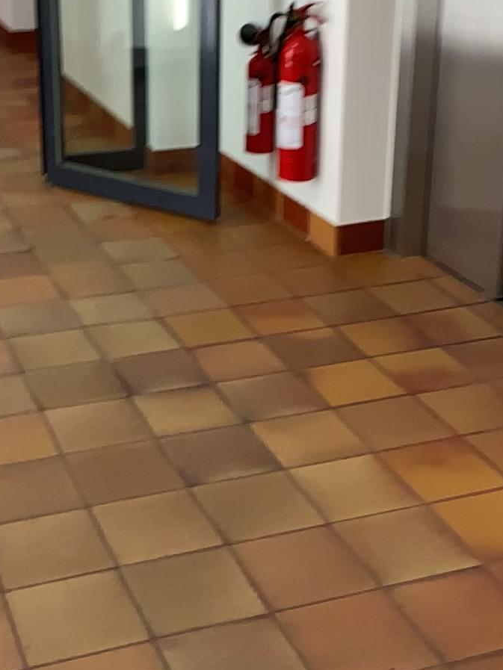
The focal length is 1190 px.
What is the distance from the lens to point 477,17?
155 inches

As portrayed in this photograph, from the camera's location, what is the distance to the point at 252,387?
134 inches

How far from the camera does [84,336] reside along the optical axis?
3.66m

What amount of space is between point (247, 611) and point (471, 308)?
177 cm

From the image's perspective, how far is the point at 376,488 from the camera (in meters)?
2.94

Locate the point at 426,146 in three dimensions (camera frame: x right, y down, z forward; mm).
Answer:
(627, -673, 4247)

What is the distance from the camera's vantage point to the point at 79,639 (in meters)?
2.40

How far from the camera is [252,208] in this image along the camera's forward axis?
15.5 feet

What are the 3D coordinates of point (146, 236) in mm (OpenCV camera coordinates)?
(-394, -371, 4460)

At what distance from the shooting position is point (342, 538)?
2.74 m

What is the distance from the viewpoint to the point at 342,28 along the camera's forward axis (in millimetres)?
4083

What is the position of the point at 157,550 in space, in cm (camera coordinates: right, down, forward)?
(-21, 47, 268)

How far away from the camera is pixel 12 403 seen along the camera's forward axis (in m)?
3.26
